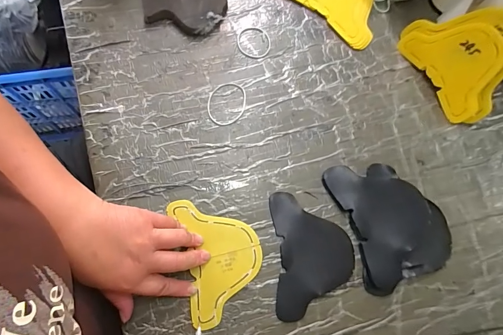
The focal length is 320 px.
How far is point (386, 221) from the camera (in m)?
0.36
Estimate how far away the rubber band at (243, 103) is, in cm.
41.0
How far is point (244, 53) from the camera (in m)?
0.43
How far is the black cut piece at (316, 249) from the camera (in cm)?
37.4
